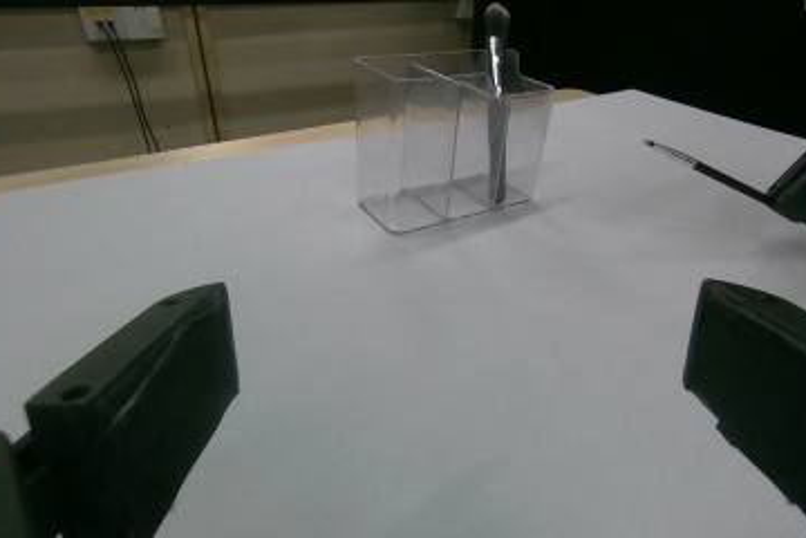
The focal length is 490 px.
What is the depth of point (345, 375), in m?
0.222
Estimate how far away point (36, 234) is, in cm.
30.4
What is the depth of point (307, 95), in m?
1.556
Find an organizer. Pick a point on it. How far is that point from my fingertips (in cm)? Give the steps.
Where the fingertips would meet: at (454, 301), depth ≈ 11.4 cm
Organizer: at (430, 182), depth ≈ 31.5 cm
Ahead = object depth - fingertip depth = 31.5 - 11.4 = 20.1 cm
Right of the fingertips ≈ 0.2 cm
Down from the fingertips ≈ -6.3 cm
Straight-line distance = √(ahead² + right² + down²) = √(20.1² + 0.2² + (-6.3)²) = 21.1 cm
